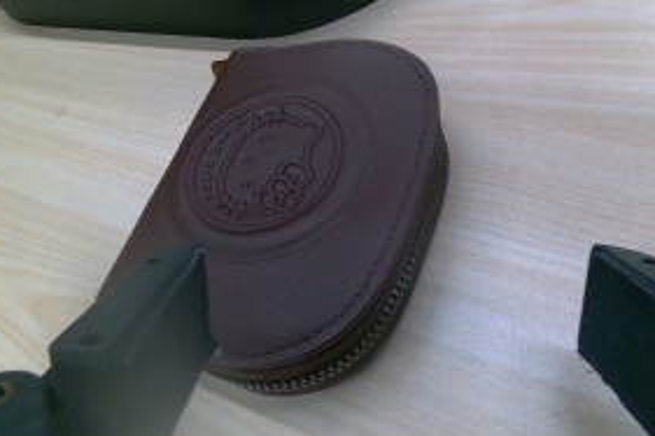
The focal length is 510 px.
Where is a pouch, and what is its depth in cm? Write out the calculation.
Pixel: (304, 185)
Edges: (214, 371), (386, 45)
Size in the image = √((386 - 214)² + (371 - 45)²) = 369 px
Real size ≈ 10.7 cm
Depth = focal length × real size / size in the image = 510 × 10.7 / 369 = 14.8 cm
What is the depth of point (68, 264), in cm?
18.8
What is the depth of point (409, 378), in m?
0.134
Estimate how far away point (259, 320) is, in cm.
12.3
